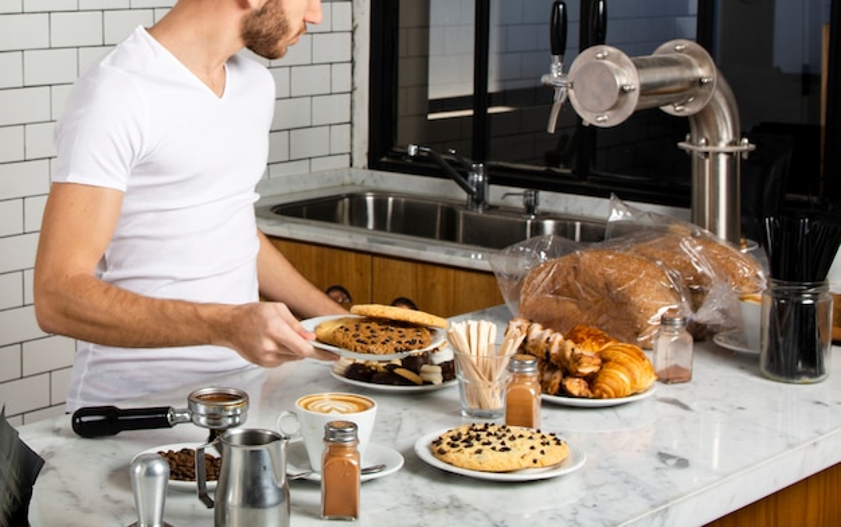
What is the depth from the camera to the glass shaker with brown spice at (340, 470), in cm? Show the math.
Opposite edges: (341, 420), (340, 520)
Actual size across the view ≈ 12.9 cm
Size in pixels = sqrt((341 - 340)^2 + (520 - 420)^2) = 100 px
Focal length ≈ 1370 px
Depth = focal length * actual size / size in pixels = 1370 * 12.9 / 100 = 176.7 cm
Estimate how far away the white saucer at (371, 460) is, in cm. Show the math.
Opposite edges: (286, 459), (404, 463)
Actual size across the view ≈ 17.0 cm
Size in pixels = sqrt((404 - 286)^2 + (463 - 459)^2) = 118 px
Depth = focal length * actual size / size in pixels = 1370 * 17.0 / 118 = 197.4 cm
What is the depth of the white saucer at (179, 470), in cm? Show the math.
Opposite edges: (138, 455), (216, 455)
Actual size across the view ≈ 10.6 cm
Size in pixels = 216 - 138 = 78 px
Depth = focal length * actual size / size in pixels = 1370 * 10.6 / 78 = 186.2 cm
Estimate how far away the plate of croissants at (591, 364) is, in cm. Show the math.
Opposite edges: (518, 353), (654, 370)
Actual size across the view ≈ 23.8 cm
Size in pixels = sqrt((654 - 518)^2 + (370 - 353)^2) = 137 px
Depth = focal length * actual size / size in pixels = 1370 * 23.8 / 137 = 238.0 cm
